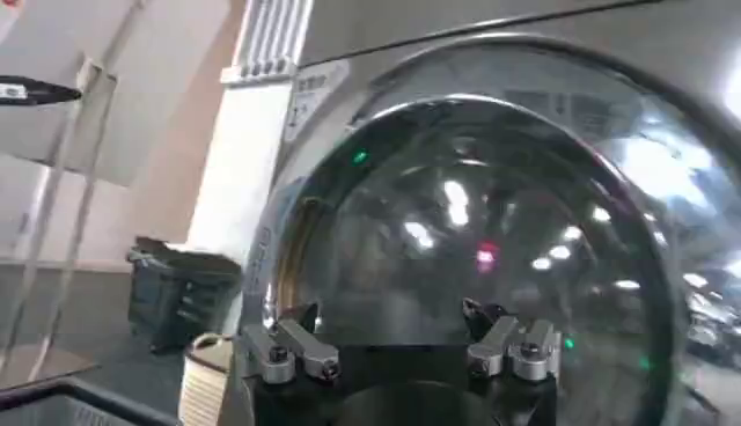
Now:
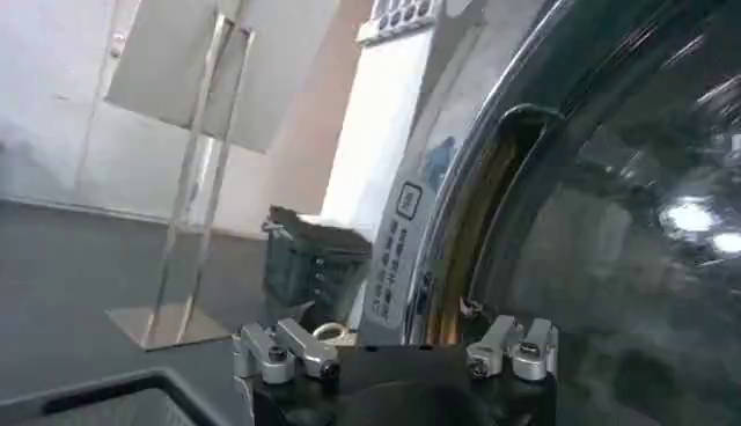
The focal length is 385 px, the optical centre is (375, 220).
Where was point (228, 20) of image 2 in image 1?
[95, 66]
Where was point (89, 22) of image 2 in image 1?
out of view
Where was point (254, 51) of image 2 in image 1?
[121, 94]
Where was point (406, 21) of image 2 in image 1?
[266, 73]
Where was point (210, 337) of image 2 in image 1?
[74, 370]
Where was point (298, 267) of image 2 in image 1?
[168, 293]
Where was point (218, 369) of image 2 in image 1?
hidden
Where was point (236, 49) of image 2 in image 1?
[103, 93]
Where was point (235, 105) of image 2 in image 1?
[101, 144]
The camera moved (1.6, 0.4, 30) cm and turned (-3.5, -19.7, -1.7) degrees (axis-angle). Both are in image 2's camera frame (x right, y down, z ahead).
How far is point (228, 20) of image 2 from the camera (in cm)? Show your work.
In image 1: (95, 66)
Lens distortion: small
Corrected for the turn = (95, 66) rotated by (3.5, 19.7, 1.7) degrees = (262, 60)
Shift in y = 60 - 20 = 40 px
Pixels from centre = 60 - 220 = -160 px
Depth = (focal length * move down - pixels from centre * move ahead) / shift = (385 * 0.4 - (-160) * 30) / 40 = (154 - (-4800)) / 40 = 4954 / 40 = 123.8 cm
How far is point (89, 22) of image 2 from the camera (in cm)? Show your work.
In image 1: out of view, so can't triangulate
Depth ≈ 248.9 cm
